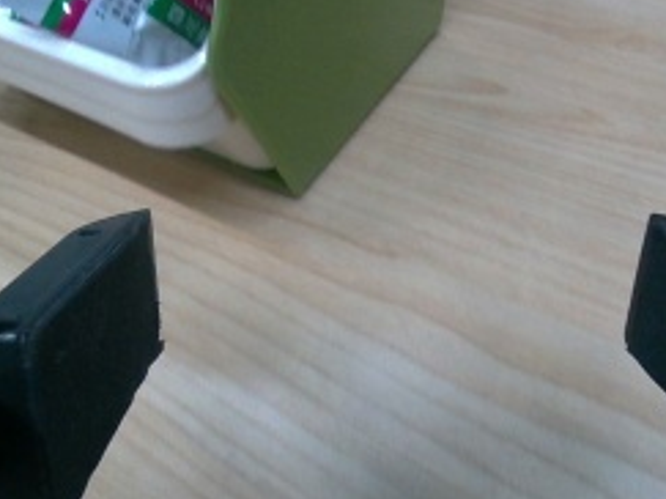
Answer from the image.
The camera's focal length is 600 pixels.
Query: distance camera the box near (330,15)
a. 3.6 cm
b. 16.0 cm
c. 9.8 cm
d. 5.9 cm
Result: b. 16.0 cm
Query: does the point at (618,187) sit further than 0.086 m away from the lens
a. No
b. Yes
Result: b. Yes
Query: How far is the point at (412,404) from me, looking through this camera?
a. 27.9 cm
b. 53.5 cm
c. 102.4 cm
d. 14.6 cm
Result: d. 14.6 cm
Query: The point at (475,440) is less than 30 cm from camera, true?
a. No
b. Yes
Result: b. Yes
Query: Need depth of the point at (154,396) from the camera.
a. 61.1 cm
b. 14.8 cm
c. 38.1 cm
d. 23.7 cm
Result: b. 14.8 cm
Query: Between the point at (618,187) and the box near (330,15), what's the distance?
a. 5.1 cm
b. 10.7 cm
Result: b. 10.7 cm
